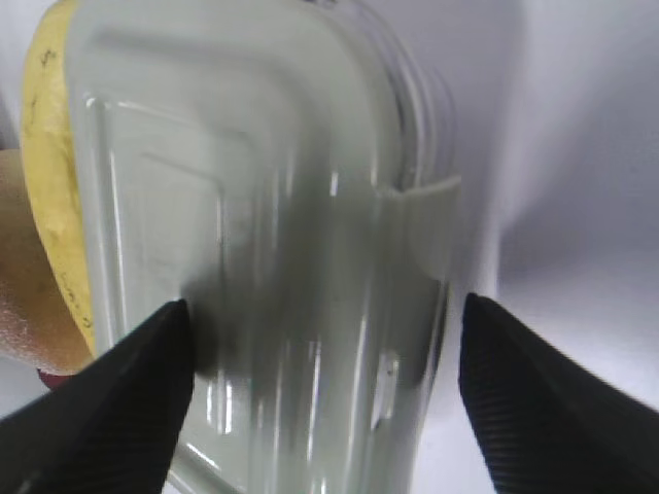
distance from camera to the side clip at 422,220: 9cm
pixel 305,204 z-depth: 9cm
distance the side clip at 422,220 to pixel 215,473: 9cm
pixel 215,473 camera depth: 13cm
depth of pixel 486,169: 13cm
